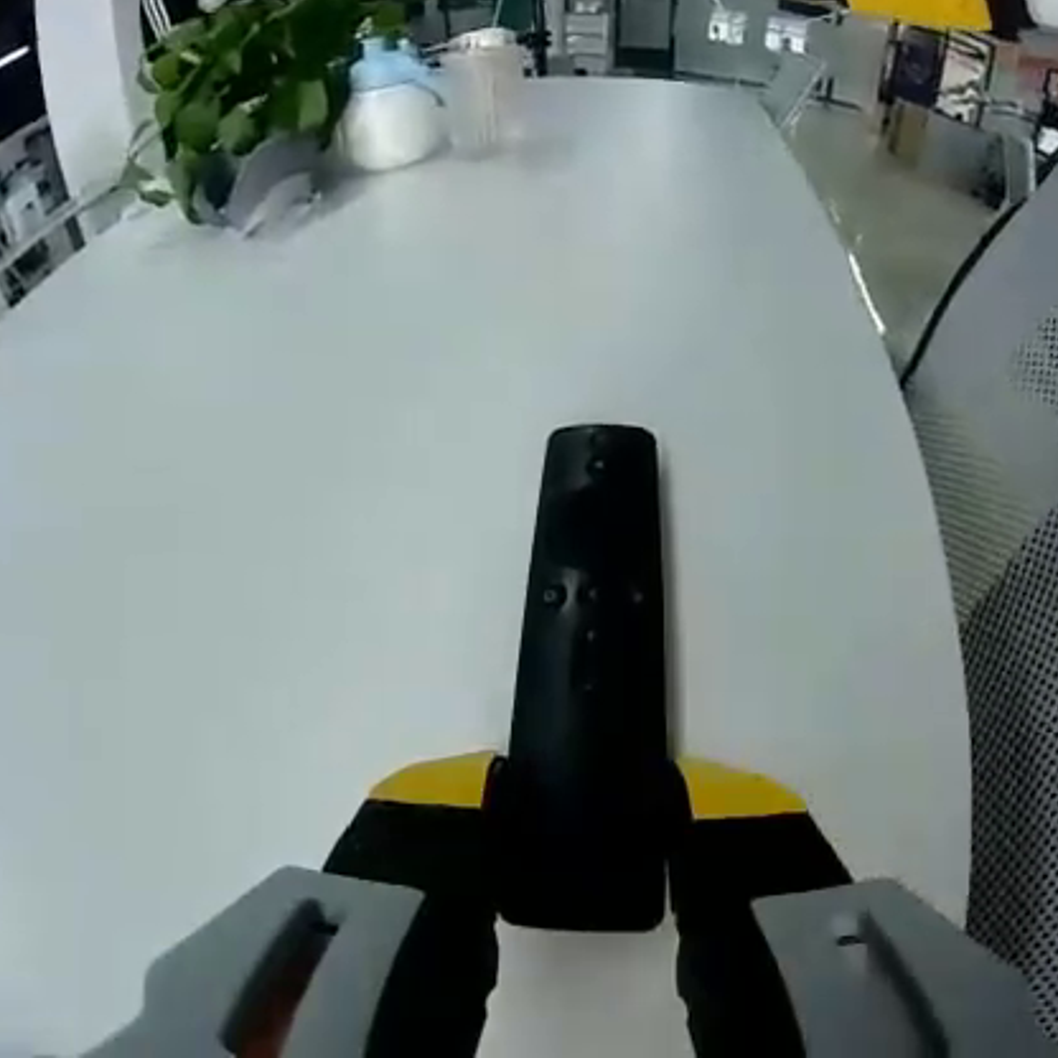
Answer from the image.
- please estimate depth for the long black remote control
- About 10.2 cm.
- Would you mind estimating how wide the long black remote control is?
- I'd say 3.5 cm.
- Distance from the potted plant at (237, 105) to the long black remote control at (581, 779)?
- Best guess: 60.3 cm.
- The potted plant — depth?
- It's about 34.2 cm away.
